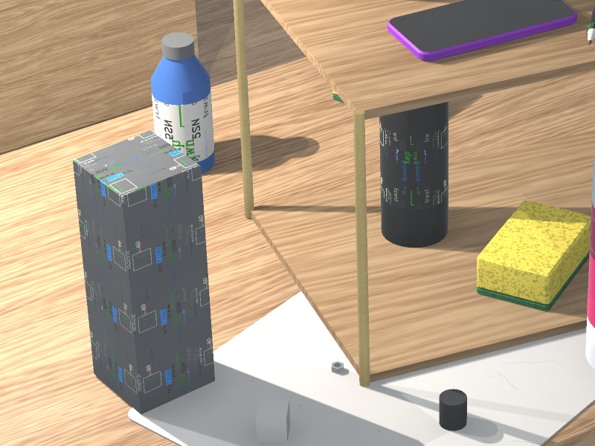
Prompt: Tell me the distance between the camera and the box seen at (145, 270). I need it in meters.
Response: The depth is 1.80 m.

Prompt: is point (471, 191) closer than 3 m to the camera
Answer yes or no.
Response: Yes

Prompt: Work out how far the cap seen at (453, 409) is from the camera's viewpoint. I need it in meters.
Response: Roughly 1.82 m.

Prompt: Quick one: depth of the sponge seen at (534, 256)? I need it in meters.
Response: I'd estimate 1.95 m.

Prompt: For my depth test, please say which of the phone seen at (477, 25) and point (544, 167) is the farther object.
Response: Point (544, 167) is further away.

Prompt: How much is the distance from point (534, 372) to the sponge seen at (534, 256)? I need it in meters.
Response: It's about 0.11 m.

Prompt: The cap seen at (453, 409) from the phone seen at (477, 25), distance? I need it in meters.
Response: I'd say 0.31 m.

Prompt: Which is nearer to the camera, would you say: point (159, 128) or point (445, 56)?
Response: Point (445, 56), I think.

